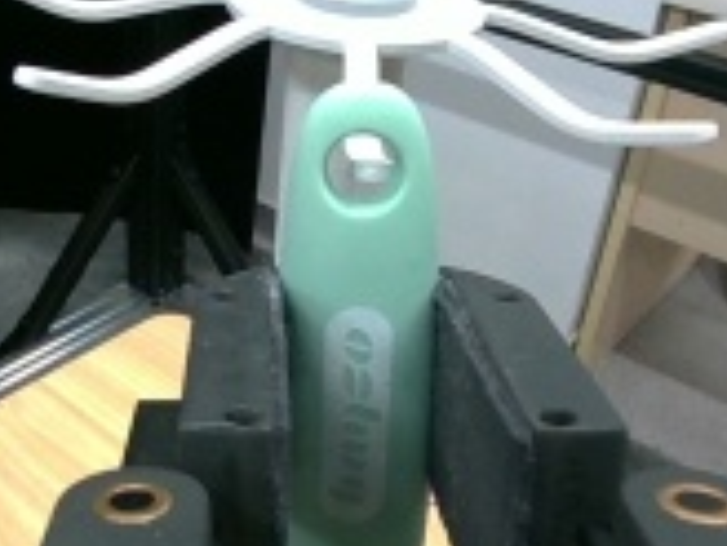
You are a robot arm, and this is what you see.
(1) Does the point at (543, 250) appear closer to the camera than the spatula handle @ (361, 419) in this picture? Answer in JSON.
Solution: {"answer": false}
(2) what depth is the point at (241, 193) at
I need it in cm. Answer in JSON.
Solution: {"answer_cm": 166.6}
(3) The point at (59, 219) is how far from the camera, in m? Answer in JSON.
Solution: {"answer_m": 1.945}
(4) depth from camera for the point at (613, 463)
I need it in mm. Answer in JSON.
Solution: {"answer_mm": 77}
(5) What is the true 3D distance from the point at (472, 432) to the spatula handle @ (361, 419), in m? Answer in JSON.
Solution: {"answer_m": 0.022}
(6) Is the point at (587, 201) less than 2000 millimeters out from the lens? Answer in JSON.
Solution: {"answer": true}
